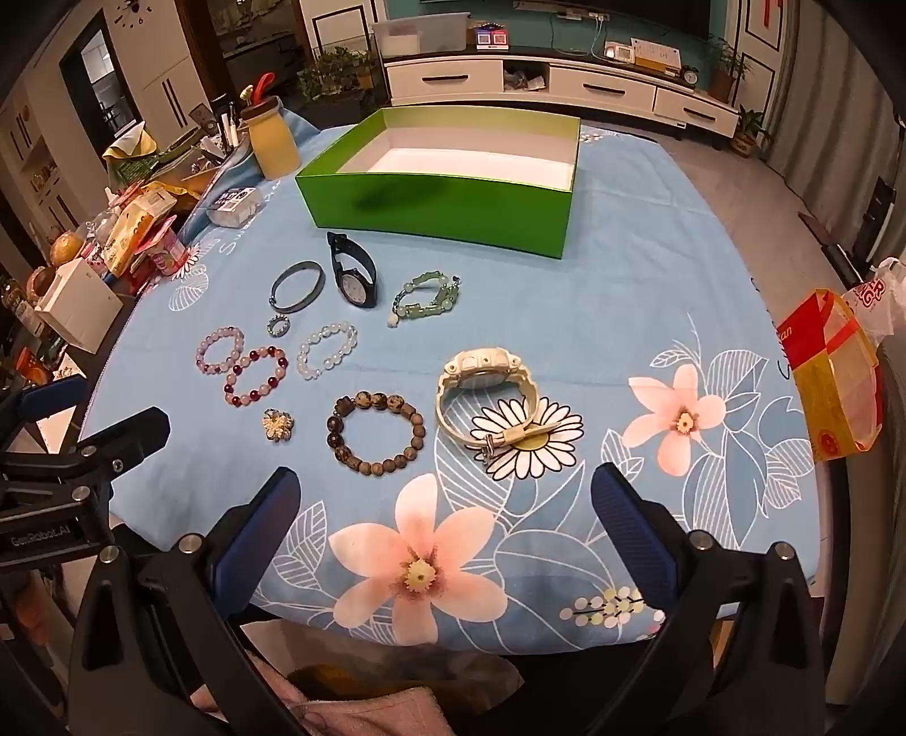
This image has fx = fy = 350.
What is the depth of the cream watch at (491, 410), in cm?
21.0
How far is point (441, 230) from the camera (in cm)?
31.6
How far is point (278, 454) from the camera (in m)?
0.23
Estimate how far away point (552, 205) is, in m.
0.25
